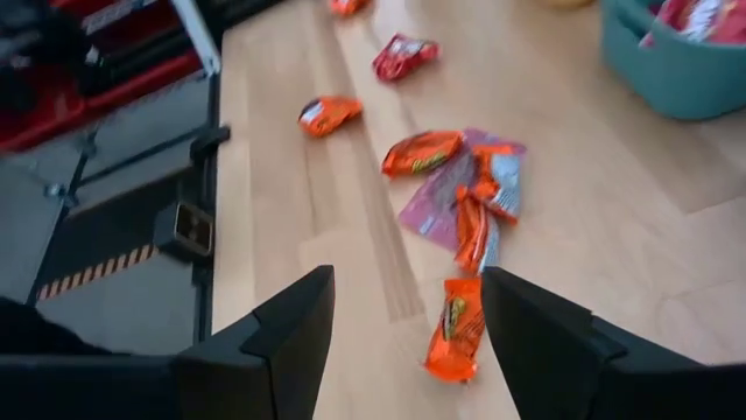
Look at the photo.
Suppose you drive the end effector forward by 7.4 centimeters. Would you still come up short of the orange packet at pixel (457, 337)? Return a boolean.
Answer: true
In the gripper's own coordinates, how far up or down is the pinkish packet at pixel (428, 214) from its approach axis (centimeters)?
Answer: 5.6 centimeters down
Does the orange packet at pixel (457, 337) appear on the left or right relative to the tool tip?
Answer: right
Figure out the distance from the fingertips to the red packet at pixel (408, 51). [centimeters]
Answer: 35.5 centimeters
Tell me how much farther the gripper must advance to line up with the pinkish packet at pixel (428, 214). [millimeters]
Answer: 199 millimeters
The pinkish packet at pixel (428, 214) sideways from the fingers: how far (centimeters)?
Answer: 3.4 centimeters right
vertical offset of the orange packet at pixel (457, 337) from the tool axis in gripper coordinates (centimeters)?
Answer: 10.2 centimeters down
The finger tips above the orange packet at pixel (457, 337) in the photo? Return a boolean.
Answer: true
